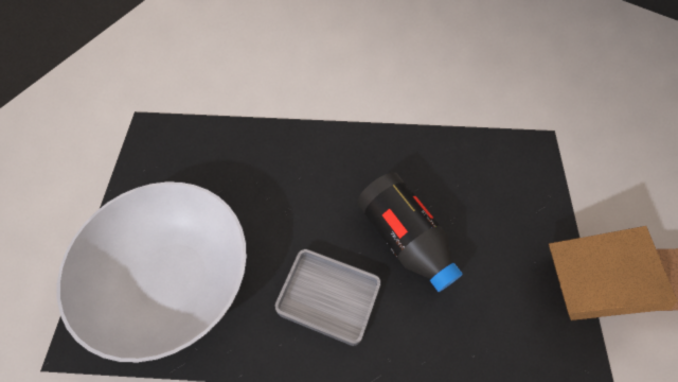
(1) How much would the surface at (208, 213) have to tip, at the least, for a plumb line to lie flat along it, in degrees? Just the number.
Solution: 39
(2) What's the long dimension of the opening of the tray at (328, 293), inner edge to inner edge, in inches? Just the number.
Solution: 3.4
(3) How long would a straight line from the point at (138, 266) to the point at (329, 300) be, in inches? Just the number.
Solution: 8.2
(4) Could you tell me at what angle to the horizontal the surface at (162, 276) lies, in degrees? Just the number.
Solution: 0
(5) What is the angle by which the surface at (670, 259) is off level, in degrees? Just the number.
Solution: 0
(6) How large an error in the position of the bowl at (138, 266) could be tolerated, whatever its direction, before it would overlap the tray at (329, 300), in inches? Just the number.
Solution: 1.6
